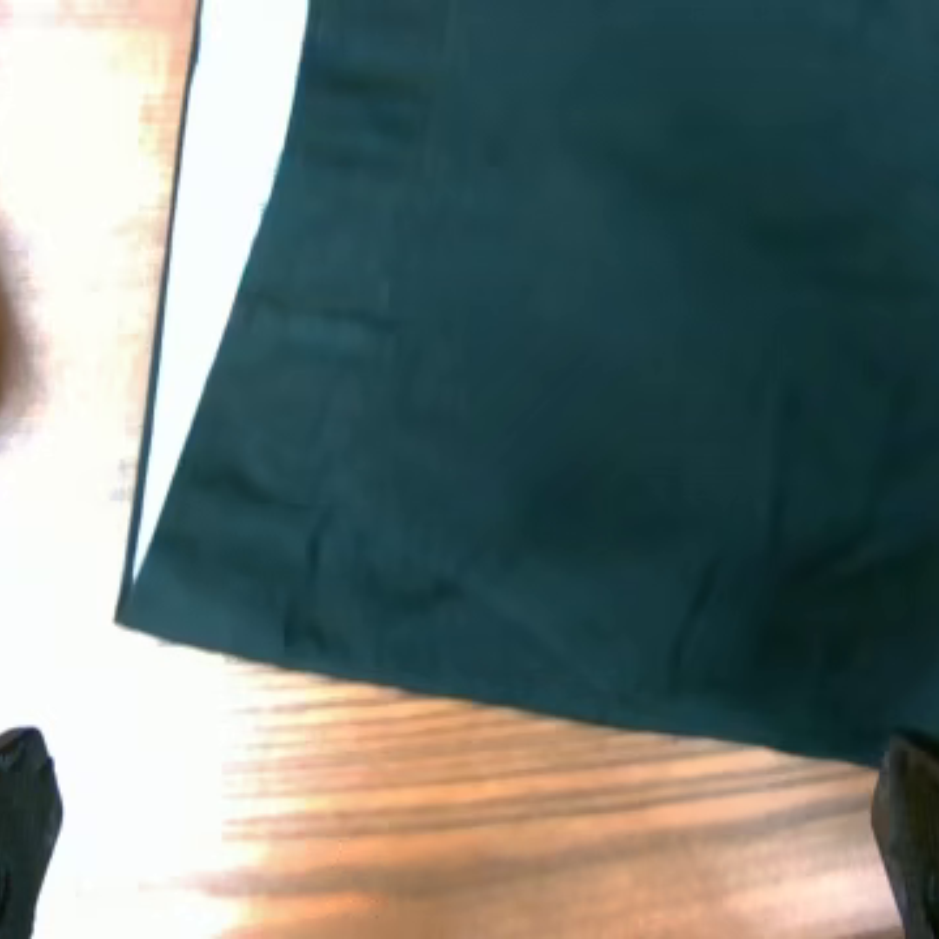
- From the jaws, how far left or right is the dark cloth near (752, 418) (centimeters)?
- Approximately 10.0 centimetres right.
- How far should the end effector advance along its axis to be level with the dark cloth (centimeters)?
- Close to 20.9 centimetres.
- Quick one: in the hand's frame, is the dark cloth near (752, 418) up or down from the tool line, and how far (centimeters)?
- Shift 4.4 centimetres down.
